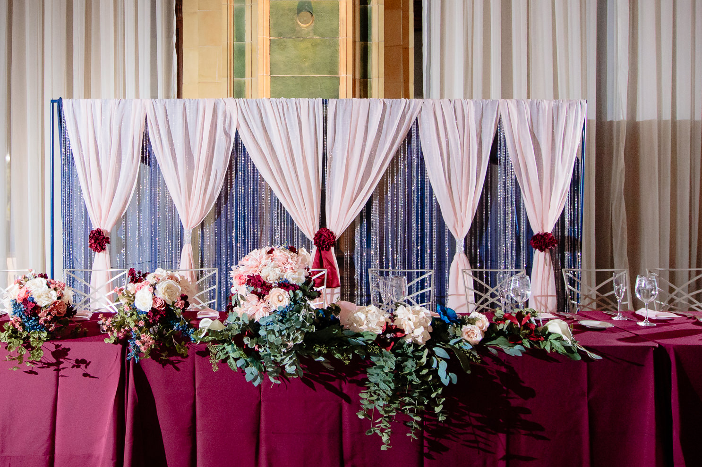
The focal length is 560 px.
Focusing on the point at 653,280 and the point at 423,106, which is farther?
the point at 423,106

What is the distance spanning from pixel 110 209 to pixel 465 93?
12.2 ft

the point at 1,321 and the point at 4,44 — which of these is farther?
the point at 4,44

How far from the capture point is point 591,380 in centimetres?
235

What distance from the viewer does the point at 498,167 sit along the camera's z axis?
5232 mm

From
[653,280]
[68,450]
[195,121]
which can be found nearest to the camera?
[68,450]

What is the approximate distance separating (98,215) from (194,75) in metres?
1.84

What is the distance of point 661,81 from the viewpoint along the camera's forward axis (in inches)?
229

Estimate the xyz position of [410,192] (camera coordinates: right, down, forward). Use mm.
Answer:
(542, -380, 5195)

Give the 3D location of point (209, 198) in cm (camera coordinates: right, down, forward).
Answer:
(-130, -32, 504)

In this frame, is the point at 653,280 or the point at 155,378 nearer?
the point at 155,378

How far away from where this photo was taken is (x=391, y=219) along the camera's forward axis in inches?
204

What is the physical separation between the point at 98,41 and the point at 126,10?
46cm

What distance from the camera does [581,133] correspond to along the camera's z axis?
517cm

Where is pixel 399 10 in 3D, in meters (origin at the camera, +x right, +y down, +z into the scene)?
(0.51, -2.37, 5.91)

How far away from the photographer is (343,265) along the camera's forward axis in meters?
5.20

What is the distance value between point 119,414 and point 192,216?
2.94m

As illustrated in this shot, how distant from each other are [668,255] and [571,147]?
1.71m

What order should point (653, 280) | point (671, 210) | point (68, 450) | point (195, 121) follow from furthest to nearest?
point (671, 210)
point (195, 121)
point (653, 280)
point (68, 450)

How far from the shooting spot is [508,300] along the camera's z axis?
9.14 feet

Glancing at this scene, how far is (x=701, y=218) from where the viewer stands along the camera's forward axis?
5961 mm

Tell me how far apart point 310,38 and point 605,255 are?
3.81 meters

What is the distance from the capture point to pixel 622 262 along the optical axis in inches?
230
